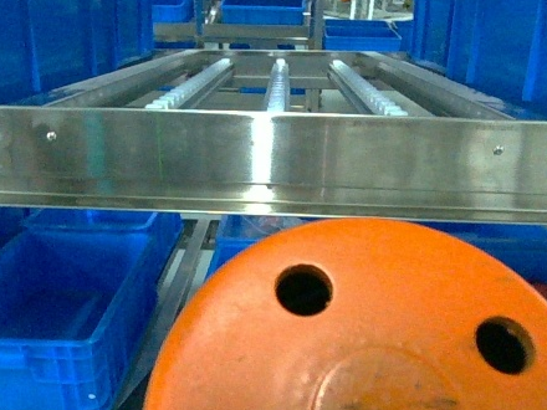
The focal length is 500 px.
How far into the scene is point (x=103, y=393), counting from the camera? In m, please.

0.797 metres.

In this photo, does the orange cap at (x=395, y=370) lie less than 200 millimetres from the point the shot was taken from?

Yes.

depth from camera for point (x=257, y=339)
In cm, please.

7.6 centimetres.

